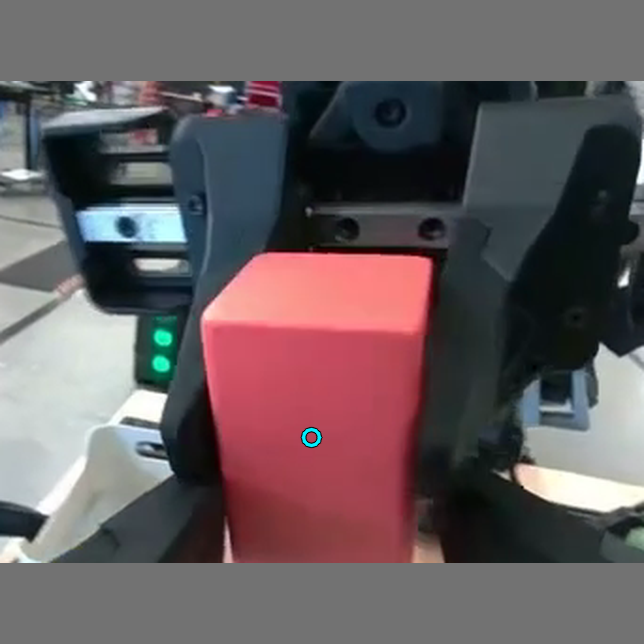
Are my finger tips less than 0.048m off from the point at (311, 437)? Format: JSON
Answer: {"estimate": true}
